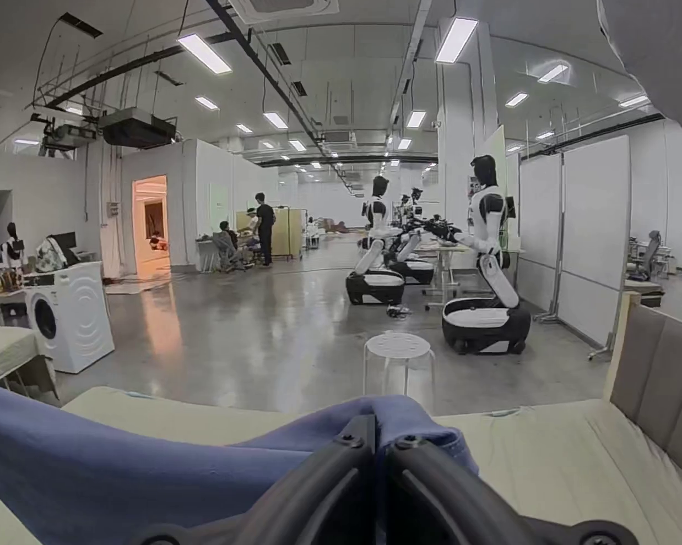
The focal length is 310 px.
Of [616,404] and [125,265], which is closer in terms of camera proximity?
[616,404]

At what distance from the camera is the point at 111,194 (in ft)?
20.662

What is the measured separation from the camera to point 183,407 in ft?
3.049

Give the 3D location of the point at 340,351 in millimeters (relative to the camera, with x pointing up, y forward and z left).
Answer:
(-655, 2555, 13)

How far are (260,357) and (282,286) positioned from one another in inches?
106.71

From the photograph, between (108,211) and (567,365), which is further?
(108,211)

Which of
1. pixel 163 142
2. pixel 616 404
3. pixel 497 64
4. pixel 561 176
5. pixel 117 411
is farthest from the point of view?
pixel 163 142

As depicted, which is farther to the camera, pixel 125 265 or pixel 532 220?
pixel 125 265

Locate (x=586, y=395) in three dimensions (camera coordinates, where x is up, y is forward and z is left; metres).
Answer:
(-0.780, 1.478, -1.553)

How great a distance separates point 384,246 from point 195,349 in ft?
8.149

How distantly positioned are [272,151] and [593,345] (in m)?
8.195

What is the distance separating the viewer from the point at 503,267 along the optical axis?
90.42 inches

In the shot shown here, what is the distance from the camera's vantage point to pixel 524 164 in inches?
133.99

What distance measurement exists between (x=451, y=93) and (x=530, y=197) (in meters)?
3.232

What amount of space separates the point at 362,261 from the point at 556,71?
687.1 cm

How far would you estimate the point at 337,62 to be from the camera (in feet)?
21.223

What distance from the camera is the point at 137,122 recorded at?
5162 mm

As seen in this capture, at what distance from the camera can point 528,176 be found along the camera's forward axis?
3338mm

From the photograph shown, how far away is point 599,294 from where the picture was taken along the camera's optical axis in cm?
204.9

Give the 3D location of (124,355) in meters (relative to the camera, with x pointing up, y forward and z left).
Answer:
(-0.730, 2.446, 2.053)

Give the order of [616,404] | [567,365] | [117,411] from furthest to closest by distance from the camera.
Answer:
[567,365] > [117,411] > [616,404]

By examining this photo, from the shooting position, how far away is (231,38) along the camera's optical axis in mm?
3391

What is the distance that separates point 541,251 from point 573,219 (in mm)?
711
